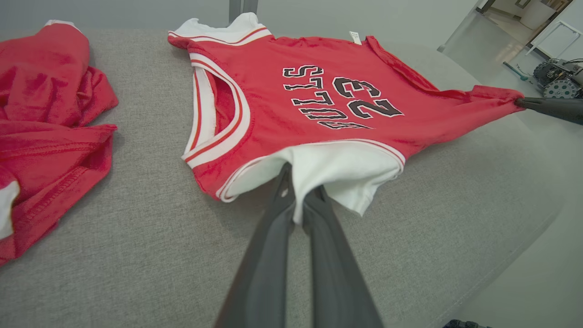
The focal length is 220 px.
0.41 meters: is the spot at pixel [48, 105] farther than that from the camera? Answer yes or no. no
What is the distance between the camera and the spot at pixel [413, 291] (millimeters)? about 215 millimeters
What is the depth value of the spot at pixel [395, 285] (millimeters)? about 211 millimeters
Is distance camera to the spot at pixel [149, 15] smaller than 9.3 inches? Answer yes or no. no
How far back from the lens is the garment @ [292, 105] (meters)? about 0.282 meters
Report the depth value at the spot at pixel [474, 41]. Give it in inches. about 99.9 inches
